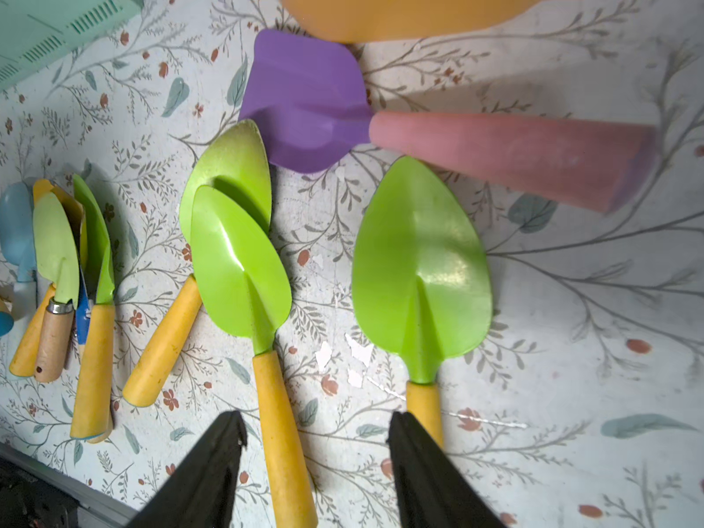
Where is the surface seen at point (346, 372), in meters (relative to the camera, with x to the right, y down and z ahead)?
(-0.005, 0.065, 0.193)

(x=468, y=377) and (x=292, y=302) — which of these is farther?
(x=292, y=302)

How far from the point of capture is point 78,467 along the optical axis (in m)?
0.30

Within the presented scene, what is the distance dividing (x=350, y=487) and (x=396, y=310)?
0.386ft

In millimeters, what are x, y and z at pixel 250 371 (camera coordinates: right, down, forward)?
(-78, 75, 216)

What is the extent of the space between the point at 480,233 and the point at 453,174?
33 millimetres

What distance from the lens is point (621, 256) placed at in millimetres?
148

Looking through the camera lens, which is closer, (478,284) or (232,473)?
(232,473)

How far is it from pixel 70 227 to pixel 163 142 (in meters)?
0.10

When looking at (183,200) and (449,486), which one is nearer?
(449,486)

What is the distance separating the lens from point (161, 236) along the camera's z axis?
0.23m

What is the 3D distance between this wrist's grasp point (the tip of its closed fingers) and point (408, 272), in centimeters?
9.6

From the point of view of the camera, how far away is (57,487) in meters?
0.31

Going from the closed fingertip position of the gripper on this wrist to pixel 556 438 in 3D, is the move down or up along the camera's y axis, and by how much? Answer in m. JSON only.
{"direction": "down", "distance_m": 0.031}

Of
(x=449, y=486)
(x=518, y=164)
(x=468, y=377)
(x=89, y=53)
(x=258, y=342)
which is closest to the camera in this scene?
(x=449, y=486)

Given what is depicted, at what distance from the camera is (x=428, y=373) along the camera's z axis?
16.7 centimetres

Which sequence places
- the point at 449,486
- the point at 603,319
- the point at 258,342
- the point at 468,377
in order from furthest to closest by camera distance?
the point at 258,342 > the point at 468,377 > the point at 603,319 > the point at 449,486

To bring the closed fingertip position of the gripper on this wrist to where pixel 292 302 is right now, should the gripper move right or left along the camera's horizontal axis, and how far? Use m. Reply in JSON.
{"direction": "left", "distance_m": 0.032}

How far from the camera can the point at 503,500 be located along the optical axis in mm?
171

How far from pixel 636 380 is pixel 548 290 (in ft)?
0.16

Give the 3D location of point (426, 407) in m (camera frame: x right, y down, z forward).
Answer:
(0.038, 0.070, 0.163)

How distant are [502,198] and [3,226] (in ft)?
1.57

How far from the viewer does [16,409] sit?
0.33 metres

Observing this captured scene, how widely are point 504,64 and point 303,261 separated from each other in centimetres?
14.6

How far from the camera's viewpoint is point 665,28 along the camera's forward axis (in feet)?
0.45

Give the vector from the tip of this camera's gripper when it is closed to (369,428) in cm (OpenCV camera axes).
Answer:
(2.1, 4.8, 9.6)

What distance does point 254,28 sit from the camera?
19.1 centimetres
